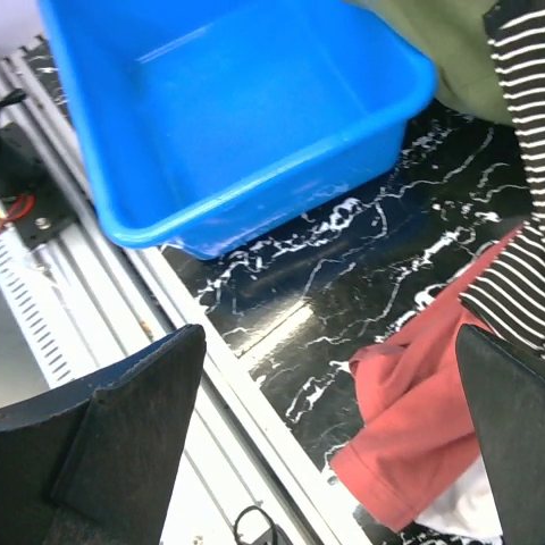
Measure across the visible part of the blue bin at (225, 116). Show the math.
Actual size ≈ 30.4 cm
Edge pixels: (76, 129), (403, 129)
Apparent size = 403 − 76 = 327 px
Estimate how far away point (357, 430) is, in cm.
40.2
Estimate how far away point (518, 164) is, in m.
0.466
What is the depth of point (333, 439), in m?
0.402
